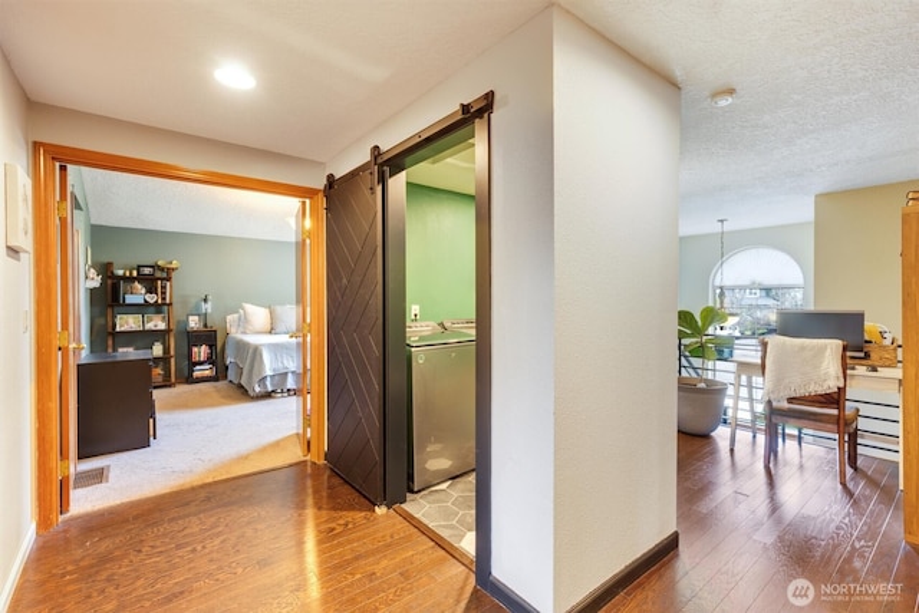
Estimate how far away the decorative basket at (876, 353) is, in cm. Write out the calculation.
Endpoints: (848, 353), (898, 356)
Actual size ≈ 37.5 cm
Apparent size = √((898 − 848)² + (356 − 353)²) = 50 px
Focal length ≈ 420 px
Distance from the camera = focal length × actual size ÷ apparent size = 420 × 37.5 ÷ 50 = 315.0 cm
